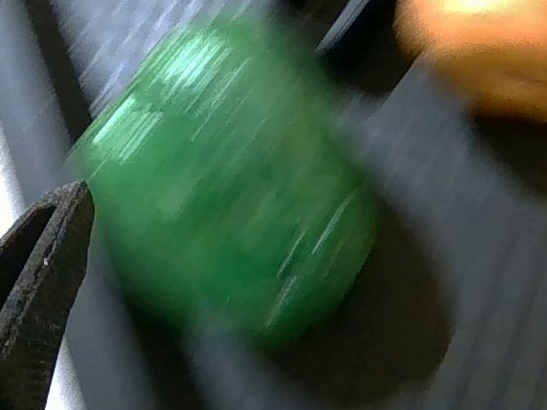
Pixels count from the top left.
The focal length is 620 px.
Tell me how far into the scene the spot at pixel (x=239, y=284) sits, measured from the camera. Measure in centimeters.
The distance between the lens and the spot at pixel (x=239, y=284) is 16.8 centimeters.
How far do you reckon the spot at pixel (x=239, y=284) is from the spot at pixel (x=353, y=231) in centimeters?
From the spot at pixel (x=239, y=284) to the spot at pixel (x=353, y=231) it is 3.6 centimeters.
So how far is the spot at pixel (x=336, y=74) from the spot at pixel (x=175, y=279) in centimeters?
The vector from the spot at pixel (x=336, y=74) to the spot at pixel (x=175, y=279) has a length of 9.9 centimeters.
